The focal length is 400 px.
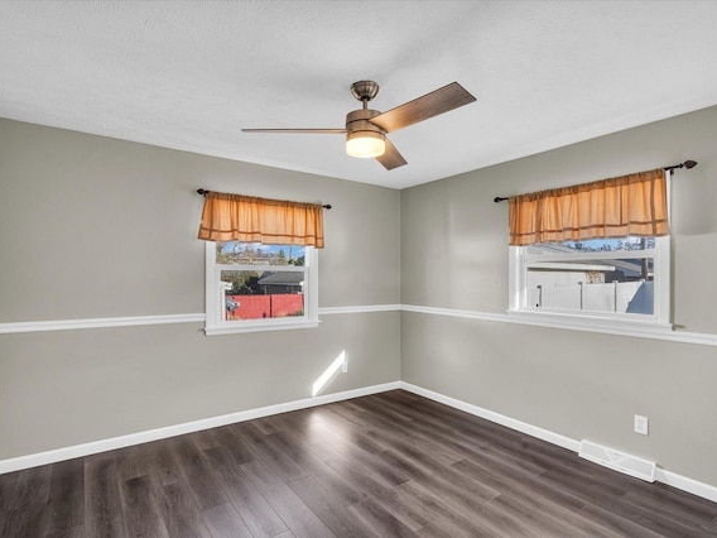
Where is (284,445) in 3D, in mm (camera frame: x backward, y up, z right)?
(-3221, -1433, -605)

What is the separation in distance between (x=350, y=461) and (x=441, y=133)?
2592 millimetres

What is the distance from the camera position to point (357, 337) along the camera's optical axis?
4.54m

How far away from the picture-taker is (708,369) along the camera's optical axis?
257 cm

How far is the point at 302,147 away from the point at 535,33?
2.03 metres

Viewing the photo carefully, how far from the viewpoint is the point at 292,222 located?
3.95 meters

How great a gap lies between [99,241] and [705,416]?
4.40 m

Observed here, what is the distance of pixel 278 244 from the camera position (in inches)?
156

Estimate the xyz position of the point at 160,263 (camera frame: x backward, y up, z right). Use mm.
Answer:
(-3316, 48, -1672)

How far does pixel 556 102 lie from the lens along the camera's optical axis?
260 centimetres

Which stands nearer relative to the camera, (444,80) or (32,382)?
(444,80)

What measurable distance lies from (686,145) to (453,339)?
2.48 meters

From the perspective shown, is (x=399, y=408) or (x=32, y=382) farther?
(x=399, y=408)

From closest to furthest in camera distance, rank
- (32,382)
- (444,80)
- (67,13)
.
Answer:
(67,13), (444,80), (32,382)

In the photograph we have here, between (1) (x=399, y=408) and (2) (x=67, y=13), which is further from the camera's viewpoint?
(1) (x=399, y=408)

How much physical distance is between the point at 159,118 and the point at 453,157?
8.10 ft

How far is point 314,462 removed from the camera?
294cm

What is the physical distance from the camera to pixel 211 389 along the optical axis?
3538mm

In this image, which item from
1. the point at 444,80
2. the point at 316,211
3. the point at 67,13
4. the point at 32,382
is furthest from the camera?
the point at 316,211

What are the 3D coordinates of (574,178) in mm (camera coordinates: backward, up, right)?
(-3246, 726, 1738)

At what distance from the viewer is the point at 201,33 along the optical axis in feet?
6.02

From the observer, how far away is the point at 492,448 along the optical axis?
3.22 metres

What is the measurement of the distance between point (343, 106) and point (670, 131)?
2205mm
